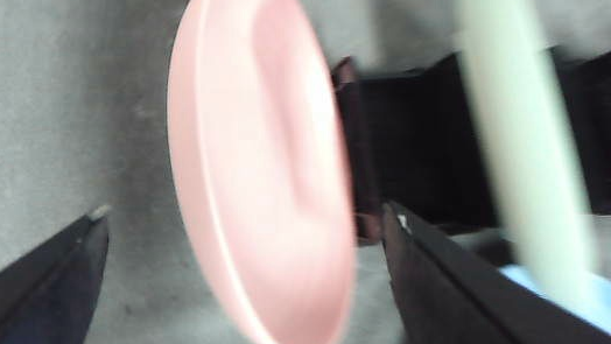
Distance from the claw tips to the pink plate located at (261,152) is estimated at 7 inches.
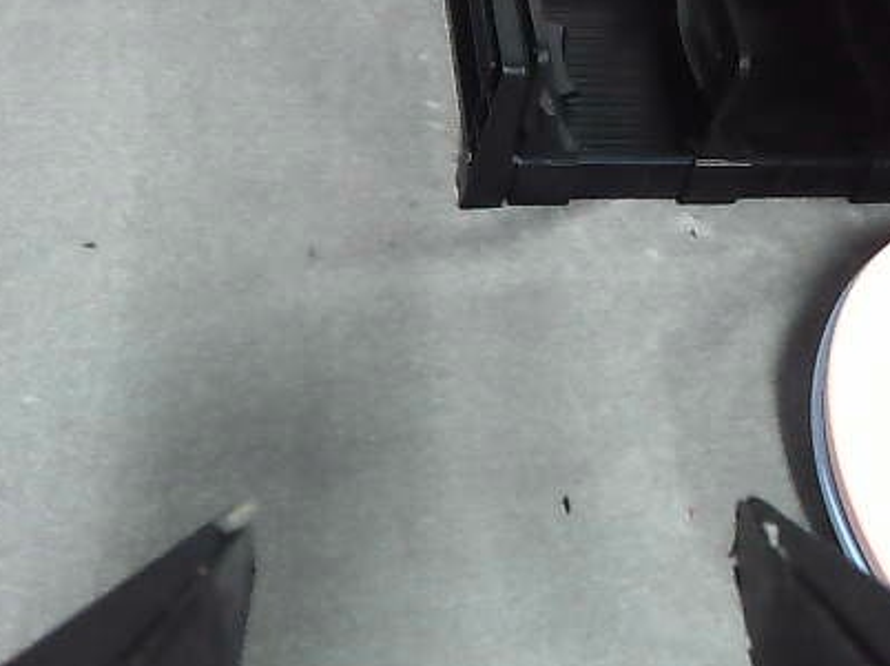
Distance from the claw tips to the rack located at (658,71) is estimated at 13 inches.
